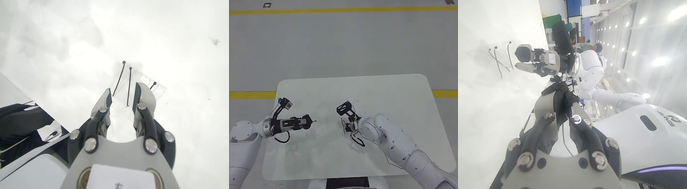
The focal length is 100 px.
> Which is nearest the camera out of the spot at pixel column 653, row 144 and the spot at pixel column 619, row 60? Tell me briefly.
It's the spot at pixel column 653, row 144.
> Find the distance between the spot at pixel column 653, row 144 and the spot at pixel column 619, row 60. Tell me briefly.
251.5 inches or so.
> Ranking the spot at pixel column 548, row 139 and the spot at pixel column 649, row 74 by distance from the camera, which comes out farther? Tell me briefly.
The spot at pixel column 649, row 74 is more distant.
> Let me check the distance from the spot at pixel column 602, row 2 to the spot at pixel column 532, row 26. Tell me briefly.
I get 266.3 inches.
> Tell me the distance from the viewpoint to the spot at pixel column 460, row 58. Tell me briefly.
7.1 inches.
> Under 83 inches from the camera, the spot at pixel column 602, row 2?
no
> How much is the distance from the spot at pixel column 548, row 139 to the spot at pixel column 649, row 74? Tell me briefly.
My estimate is 218.1 inches.
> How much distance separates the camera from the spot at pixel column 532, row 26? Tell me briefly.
Estimated at 19.7 inches.
